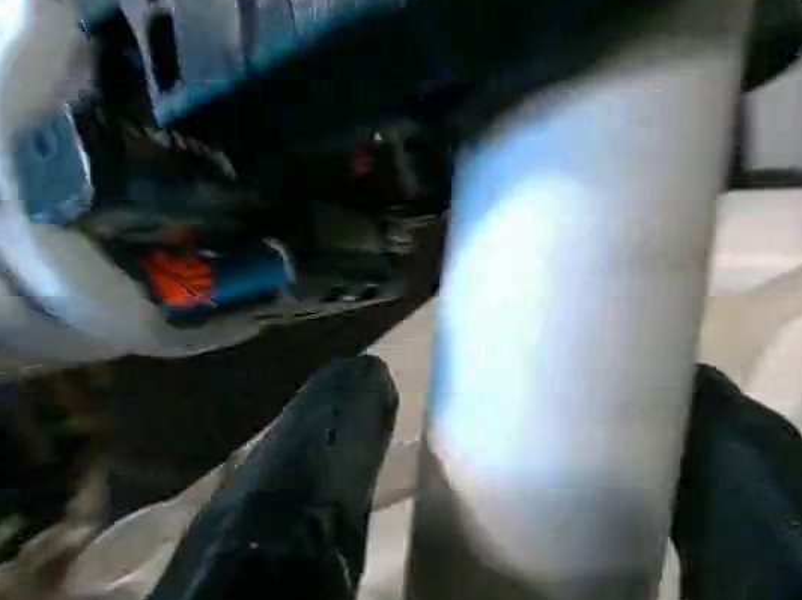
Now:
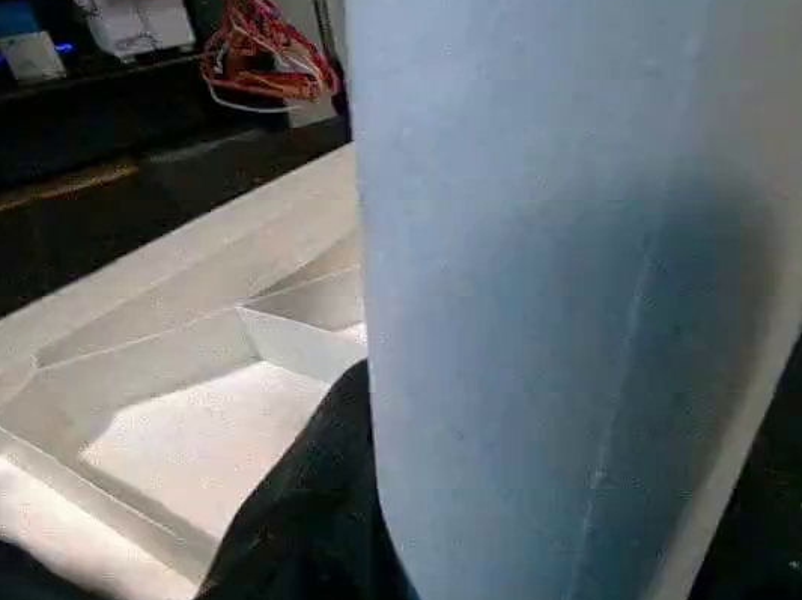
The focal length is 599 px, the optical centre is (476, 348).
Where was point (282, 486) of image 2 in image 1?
on the gripper
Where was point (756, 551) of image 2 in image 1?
on the gripper
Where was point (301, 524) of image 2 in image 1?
on the gripper
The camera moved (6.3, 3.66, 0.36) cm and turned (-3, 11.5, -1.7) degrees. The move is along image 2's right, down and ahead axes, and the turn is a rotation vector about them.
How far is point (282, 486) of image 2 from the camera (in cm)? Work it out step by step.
Match in image 1: it moves with the camera, so can't triangulate
Depth ≈ 6.9 cm
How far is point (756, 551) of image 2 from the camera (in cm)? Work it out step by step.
Match in image 1: it moves with the camera, so can't triangulate
Depth ≈ 6.4 cm
